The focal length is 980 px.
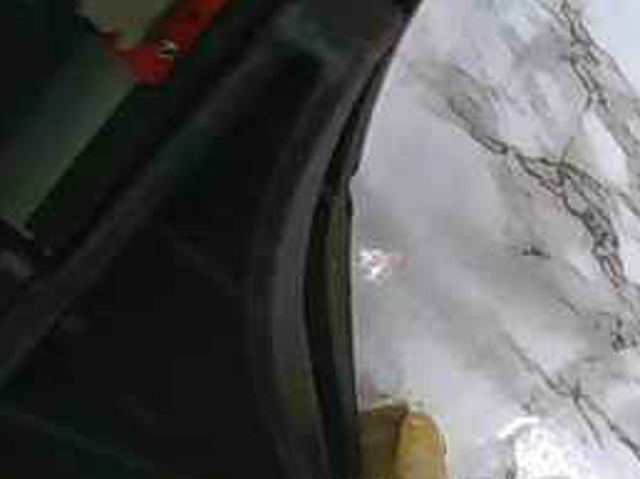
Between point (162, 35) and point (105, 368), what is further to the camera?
point (105, 368)

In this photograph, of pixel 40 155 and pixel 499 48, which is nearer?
pixel 40 155

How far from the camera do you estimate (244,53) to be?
11.1cm

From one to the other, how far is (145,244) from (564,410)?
17.2 centimetres

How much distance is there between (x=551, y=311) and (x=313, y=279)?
129 mm

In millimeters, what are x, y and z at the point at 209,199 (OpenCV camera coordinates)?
(-13, -5, 125)

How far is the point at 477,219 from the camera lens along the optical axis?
10.86 inches

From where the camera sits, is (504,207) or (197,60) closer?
(197,60)

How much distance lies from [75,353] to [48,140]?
0.127ft

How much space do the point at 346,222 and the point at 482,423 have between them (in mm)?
119

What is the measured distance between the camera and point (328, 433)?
0.569 feet

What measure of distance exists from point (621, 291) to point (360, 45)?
0.18 metres

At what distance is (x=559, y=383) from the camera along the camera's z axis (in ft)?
0.88

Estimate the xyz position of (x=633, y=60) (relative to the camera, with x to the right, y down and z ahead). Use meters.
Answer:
(0.090, -0.051, 0.280)

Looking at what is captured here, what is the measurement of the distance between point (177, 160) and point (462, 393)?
0.17 metres

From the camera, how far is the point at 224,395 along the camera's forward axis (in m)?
0.14

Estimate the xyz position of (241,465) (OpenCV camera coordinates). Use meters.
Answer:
(-0.012, 0.035, 0.152)

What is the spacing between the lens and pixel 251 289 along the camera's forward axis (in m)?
0.13

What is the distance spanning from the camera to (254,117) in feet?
0.38

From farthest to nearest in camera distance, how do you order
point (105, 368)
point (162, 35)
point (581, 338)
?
1. point (581, 338)
2. point (105, 368)
3. point (162, 35)

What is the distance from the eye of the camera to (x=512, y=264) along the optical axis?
274mm

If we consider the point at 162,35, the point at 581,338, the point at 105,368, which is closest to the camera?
the point at 162,35

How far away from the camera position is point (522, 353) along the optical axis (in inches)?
10.67
